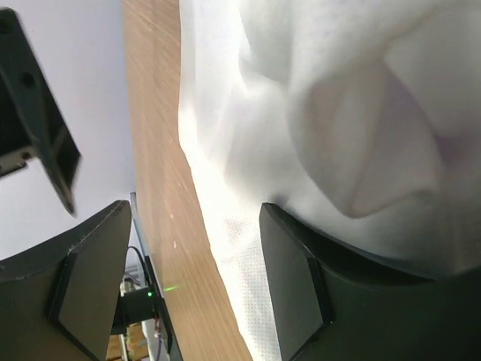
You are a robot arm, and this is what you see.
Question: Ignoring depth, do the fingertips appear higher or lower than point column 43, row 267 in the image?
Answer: Higher.

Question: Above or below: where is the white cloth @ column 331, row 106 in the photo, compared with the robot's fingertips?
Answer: Above.

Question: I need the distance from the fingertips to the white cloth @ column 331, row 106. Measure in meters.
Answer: 0.077 metres.

